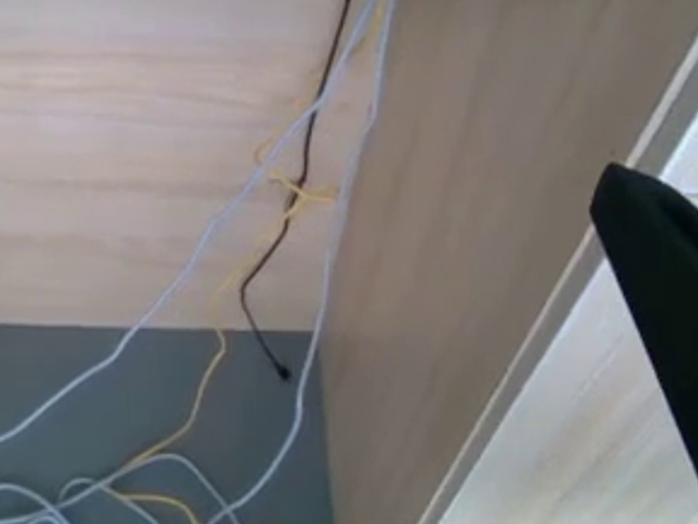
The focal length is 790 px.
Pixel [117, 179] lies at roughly 96.0 cm from the camera.
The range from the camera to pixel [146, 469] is 106.4 cm.
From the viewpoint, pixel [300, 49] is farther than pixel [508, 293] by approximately 29.6 cm.
